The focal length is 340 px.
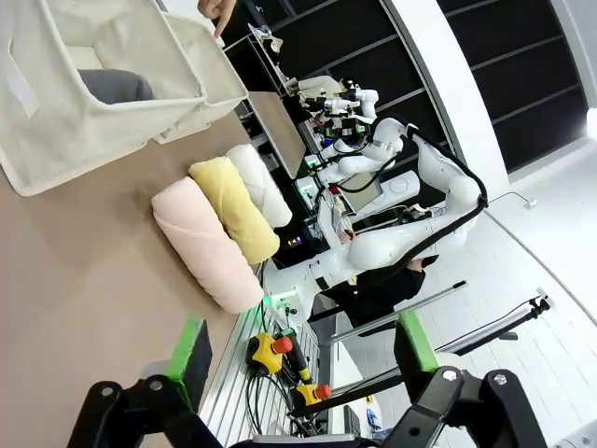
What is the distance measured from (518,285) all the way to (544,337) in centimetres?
74.0

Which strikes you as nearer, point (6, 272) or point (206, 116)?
point (6, 272)

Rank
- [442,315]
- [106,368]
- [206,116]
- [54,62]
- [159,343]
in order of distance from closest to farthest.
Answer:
[54,62], [106,368], [159,343], [206,116], [442,315]

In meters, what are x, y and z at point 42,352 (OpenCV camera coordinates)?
(-0.215, 0.103, 0.215)

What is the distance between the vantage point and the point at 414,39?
376.6cm

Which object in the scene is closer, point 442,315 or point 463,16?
point 442,315

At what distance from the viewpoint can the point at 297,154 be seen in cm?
240.3

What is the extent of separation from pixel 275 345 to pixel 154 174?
1.619 feet

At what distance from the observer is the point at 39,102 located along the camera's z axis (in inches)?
8.41

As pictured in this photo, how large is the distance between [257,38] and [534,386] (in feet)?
14.834

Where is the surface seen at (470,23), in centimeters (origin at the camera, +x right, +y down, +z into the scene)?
(232.0, -274.4, 350.5)

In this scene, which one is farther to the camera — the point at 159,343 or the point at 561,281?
the point at 561,281

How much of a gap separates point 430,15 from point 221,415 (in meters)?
4.782

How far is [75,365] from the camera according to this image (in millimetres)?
242

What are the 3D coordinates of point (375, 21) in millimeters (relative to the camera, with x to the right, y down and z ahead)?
(1065, -2803, 3898)

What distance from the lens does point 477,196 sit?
0.873m

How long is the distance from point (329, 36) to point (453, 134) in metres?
2.152

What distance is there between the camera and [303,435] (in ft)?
2.618

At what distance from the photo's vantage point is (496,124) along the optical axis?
13.010ft

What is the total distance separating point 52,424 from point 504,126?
512.6 cm

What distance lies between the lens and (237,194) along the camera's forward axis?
1.970ft

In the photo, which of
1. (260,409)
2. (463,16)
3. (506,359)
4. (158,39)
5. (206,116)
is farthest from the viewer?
(463,16)

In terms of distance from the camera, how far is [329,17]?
396.1cm
